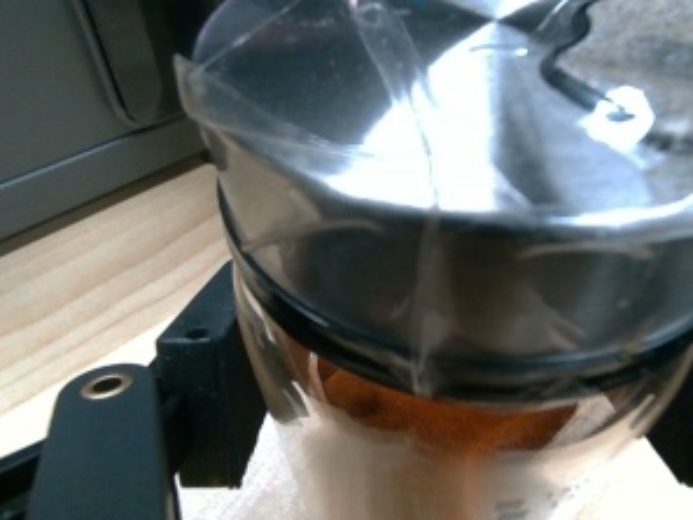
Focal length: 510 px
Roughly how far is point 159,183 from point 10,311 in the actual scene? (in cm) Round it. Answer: Roughly 7 centimeters
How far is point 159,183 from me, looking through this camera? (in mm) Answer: Roughly 218 millimeters
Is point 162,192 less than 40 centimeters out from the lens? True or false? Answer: True
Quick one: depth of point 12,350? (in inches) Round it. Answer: Roughly 6 inches
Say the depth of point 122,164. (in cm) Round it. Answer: Roughly 22 centimeters
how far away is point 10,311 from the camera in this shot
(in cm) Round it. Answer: Roughly 17 centimeters
